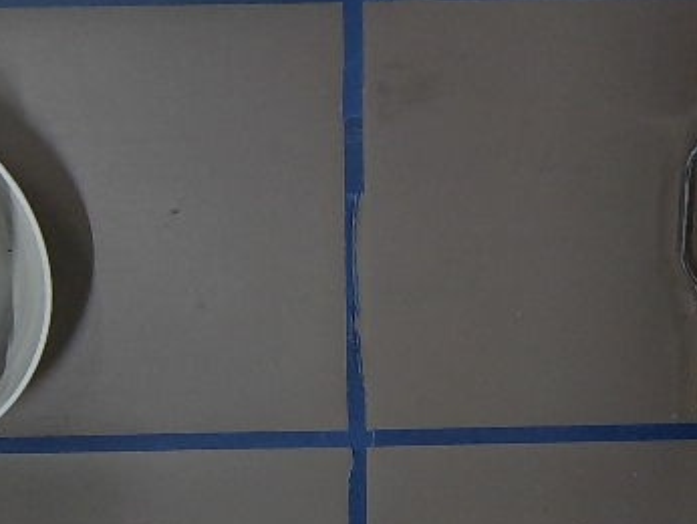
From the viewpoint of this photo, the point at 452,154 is 0.47 metres away.
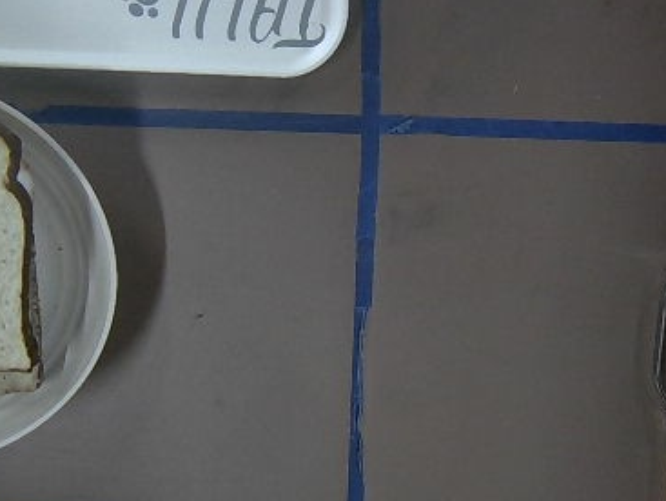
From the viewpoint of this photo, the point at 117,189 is 0.48 metres away.
